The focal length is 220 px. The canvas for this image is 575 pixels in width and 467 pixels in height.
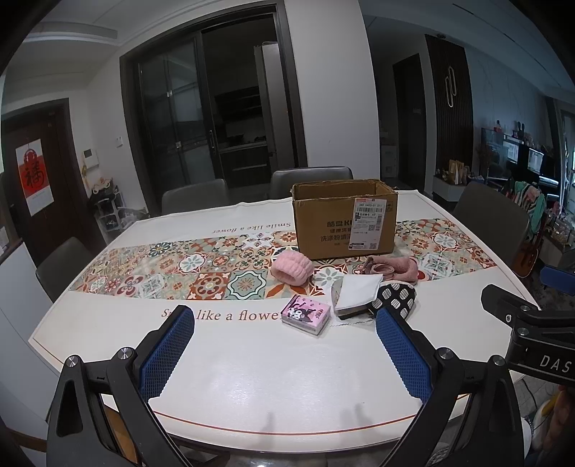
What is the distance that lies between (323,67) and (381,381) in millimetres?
1773

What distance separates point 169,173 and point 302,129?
1.27 metres

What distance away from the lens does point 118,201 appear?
1722 mm

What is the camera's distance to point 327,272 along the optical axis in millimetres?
481

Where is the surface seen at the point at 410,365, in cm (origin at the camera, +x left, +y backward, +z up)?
(-5.1, -7.0, -4.9)

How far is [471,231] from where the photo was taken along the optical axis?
51.4 cm

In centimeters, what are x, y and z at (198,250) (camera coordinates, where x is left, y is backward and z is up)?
(26.5, -64.2, -1.9)

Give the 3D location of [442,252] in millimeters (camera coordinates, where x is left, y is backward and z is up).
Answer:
(-410, -471, -21)

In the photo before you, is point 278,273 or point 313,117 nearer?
point 278,273

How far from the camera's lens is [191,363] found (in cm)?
31.1

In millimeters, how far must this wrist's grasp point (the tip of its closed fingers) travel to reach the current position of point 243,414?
232

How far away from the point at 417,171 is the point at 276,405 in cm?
345.9

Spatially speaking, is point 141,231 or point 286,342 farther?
point 141,231

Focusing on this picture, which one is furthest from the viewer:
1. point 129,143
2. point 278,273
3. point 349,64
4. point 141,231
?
point 129,143

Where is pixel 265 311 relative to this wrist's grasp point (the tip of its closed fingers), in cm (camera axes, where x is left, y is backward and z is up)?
(3.7, -27.5, -9.2)

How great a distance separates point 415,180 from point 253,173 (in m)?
2.61

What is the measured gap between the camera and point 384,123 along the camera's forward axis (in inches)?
127.97

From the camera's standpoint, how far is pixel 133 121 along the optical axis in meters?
1.45

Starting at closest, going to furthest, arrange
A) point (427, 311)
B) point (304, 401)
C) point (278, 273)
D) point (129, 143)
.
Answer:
1. point (304, 401)
2. point (427, 311)
3. point (278, 273)
4. point (129, 143)

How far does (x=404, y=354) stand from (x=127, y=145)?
91.24 inches

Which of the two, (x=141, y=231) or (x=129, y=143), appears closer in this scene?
(x=141, y=231)

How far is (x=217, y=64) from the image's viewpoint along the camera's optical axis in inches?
104.09

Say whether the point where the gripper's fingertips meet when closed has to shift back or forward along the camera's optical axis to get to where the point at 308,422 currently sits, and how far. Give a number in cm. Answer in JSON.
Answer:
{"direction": "forward", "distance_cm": 8.7}

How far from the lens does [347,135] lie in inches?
58.34

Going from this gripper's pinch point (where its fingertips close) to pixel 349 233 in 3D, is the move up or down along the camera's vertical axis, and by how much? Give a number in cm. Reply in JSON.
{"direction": "up", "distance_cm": 5.9}

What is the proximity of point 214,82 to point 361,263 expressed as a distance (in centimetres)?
386.4

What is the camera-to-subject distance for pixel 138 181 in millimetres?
1713
